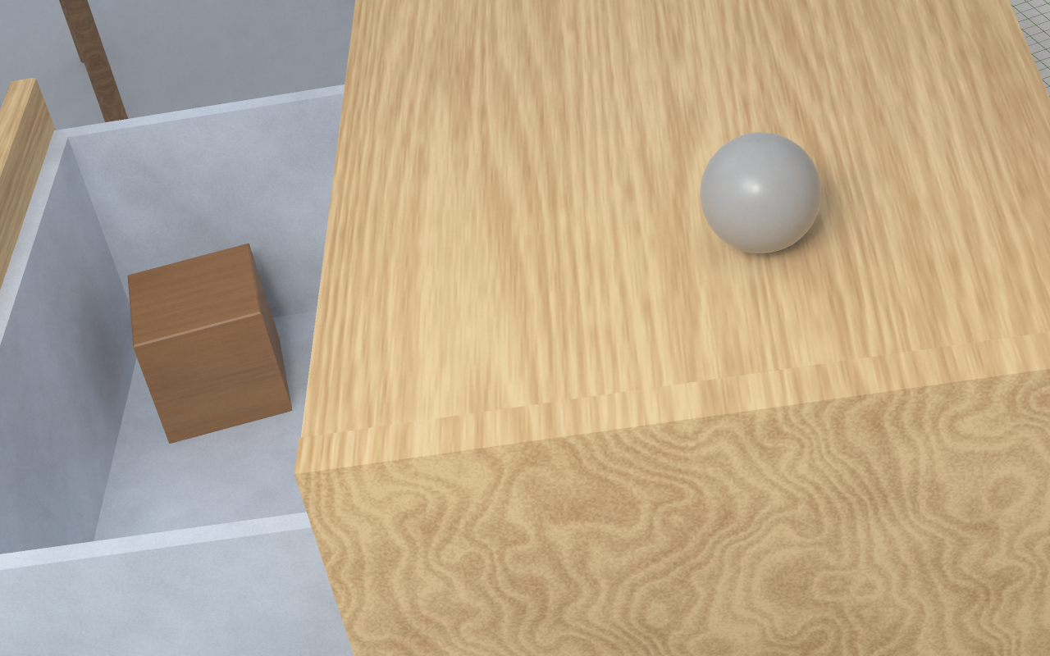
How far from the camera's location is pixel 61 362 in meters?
0.862

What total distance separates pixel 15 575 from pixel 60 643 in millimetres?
35

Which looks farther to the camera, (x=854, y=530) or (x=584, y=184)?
(x=584, y=184)

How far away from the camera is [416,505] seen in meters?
0.631

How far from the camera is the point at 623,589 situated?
654 millimetres

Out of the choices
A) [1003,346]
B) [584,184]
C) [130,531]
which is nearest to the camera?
[1003,346]

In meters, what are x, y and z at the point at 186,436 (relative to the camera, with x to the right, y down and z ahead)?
(-0.153, 0.049, 0.912)

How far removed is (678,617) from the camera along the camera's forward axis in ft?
2.172

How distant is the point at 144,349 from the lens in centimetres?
88.1

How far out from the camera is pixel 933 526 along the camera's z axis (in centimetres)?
63.8

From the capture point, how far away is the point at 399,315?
680mm

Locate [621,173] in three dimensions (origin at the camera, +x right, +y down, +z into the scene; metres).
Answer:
(0.035, -0.056, 0.725)

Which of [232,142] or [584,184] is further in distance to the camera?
[232,142]

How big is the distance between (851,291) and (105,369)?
40.4 cm

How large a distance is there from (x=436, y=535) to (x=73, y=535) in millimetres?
262

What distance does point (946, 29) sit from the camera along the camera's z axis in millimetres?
763

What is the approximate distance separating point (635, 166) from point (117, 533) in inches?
11.71

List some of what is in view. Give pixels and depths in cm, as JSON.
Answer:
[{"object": "cube", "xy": [207, 343], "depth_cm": 88.5}]
